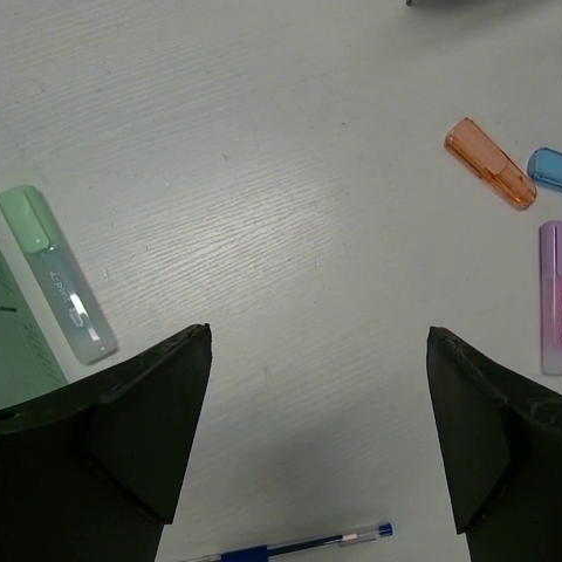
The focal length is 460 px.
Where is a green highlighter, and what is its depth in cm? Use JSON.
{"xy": [77, 313], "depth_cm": 28.3}
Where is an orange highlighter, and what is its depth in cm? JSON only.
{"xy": [467, 141], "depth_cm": 34.8}
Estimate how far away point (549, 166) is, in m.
0.359
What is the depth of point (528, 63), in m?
0.381
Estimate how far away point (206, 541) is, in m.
0.292
